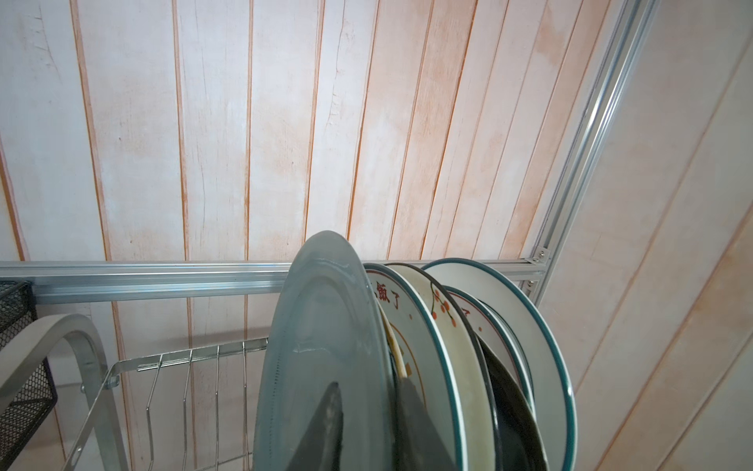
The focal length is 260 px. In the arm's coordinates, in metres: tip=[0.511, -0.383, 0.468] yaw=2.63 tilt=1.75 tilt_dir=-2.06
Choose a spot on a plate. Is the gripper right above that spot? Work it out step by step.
Plate: pixel (487, 278)
Where the gripper would land: (370, 390)
Offset right in the picture ~ 0.096 m
Offset up in the picture ~ 0.118 m
Picture right, in the arm's axes = (cos(yaw), sin(yaw)) = (cos(2.63), sin(2.63)) = (-0.872, 0.490)
Picture up, in the arm's axes = (-sin(yaw), cos(yaw)) = (-0.490, -0.872)
Move = offset right * picture right + offset up * picture up = 0.096 * (-0.872, 0.490) + 0.118 * (-0.490, -0.872) = (-0.142, -0.056) m
Target = tip + move = (0.511, -0.383) + (-0.142, -0.056) = (0.369, -0.439) m
Length of the move = sqrt((-0.142)**2 + (-0.056)**2) = 0.153 m
Lined up (within 0.02 m)? 0.153 >= 0.02, so no
